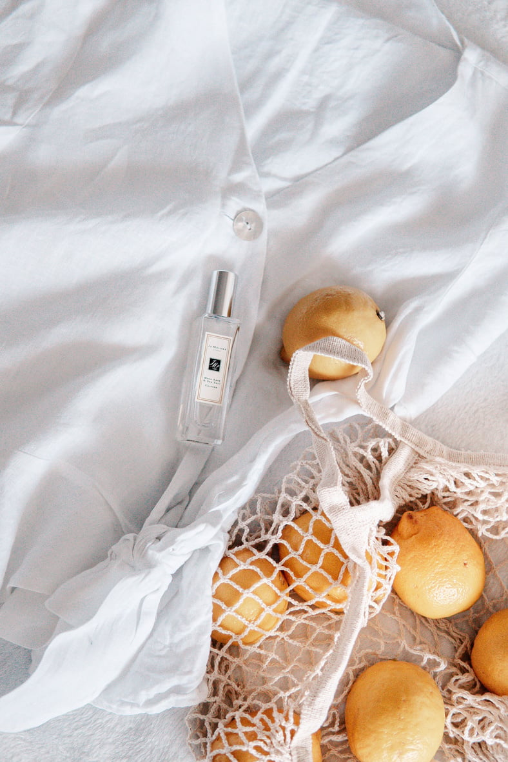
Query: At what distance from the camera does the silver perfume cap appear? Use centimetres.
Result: 56.4 cm
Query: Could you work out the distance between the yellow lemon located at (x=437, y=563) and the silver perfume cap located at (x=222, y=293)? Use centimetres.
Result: 21.8 cm
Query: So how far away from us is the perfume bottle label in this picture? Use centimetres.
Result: 56.0 cm
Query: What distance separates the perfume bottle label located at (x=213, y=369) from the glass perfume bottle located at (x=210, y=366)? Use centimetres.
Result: 0.3 cm
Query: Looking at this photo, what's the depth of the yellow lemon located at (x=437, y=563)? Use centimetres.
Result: 52.2 cm
